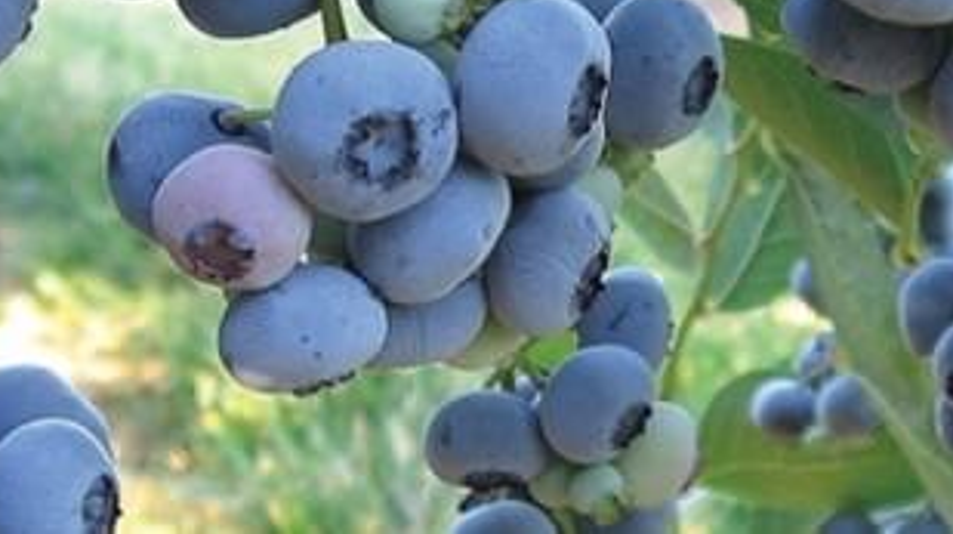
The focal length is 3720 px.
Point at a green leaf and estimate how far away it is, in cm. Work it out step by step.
Position in the image: (794, 461)
Edges: (698, 436), (917, 492)
Size in the image = sqrt((917 - 698)^2 + (492 - 436)^2) = 226 px
Real size ≈ 3.0 cm
Distance = focal length * real size / size in the image = 3720 * 3.0 / 226 = 49.4 cm
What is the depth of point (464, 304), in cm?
31.6
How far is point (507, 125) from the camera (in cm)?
30.1
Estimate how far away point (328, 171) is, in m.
0.30
